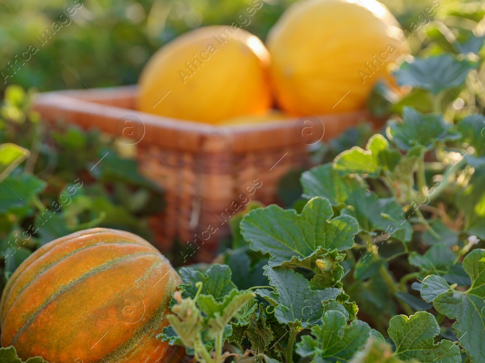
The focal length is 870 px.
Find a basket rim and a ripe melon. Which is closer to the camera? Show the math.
Basket rim: at (168, 121), depth ≈ 100.0 cm
Ripe melon: at (96, 313), depth ≈ 70.1 cm
Comparison: 70.1 < 100.0
Answer: ripe melon
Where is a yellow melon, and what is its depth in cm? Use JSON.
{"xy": [331, 51], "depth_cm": 106.6}
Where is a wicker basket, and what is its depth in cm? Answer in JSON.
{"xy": [197, 157], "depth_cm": 96.4}
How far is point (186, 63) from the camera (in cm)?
110.2
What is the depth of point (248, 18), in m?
1.467
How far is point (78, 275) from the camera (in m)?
0.715
